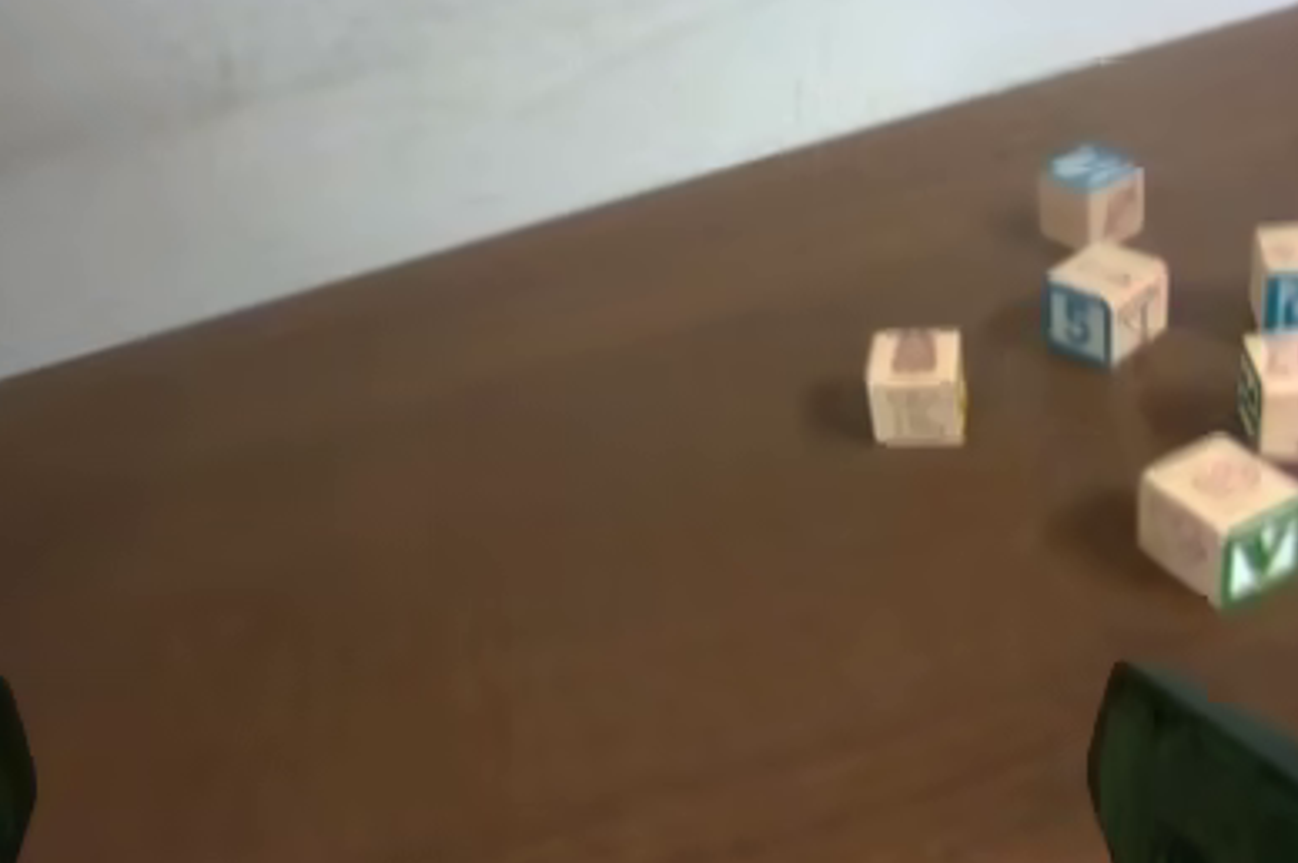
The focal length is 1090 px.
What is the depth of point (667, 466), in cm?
42.4
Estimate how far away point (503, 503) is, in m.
0.433
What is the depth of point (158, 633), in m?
0.423
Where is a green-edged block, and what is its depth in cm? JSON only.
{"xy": [1226, 520], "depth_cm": 29.5}
